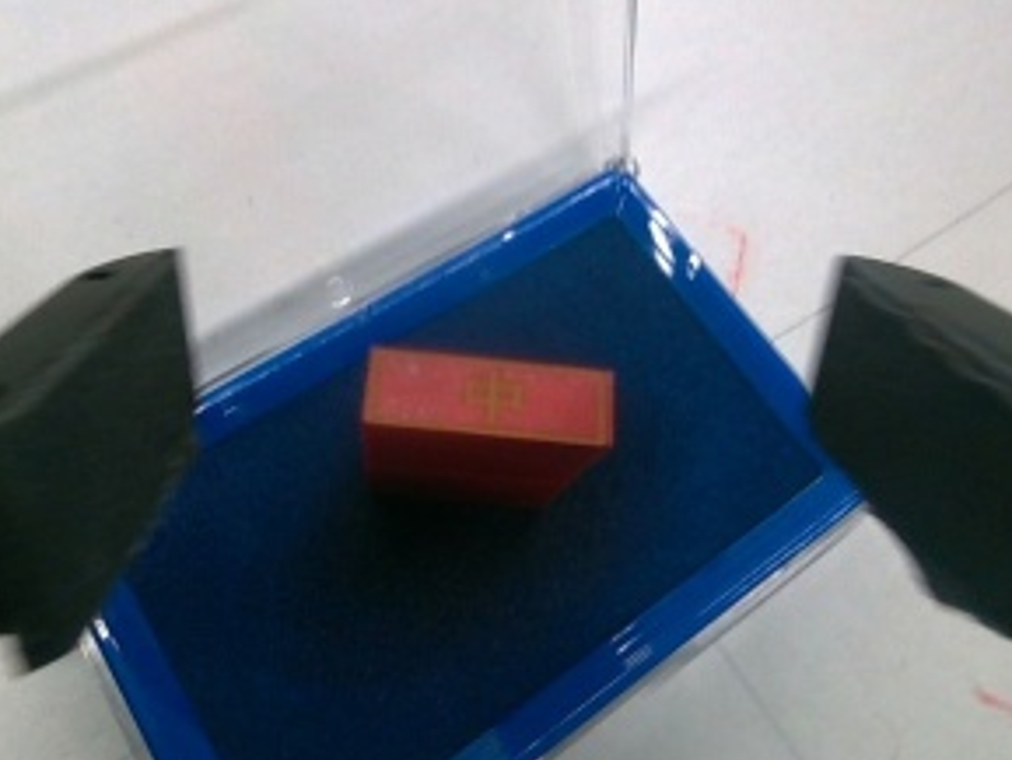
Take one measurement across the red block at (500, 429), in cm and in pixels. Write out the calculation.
Real span ≈ 3.5 cm
Opposite edges: (361, 415), (615, 441)
Apparent span = √((615 - 361)² + (441 - 415)²) = 255 px
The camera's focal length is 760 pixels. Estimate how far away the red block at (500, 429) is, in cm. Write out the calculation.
Distance = focal length · real span / apparent span = 760 · 3.5 / 255 = 10.4 cm
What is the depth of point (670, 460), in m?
0.142
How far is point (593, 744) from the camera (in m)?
0.136
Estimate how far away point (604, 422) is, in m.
0.107
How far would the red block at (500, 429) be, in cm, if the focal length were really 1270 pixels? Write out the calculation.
Distance = focal length · real span / apparent span = 1270 · 3.5 / 255 = 17.4 cm
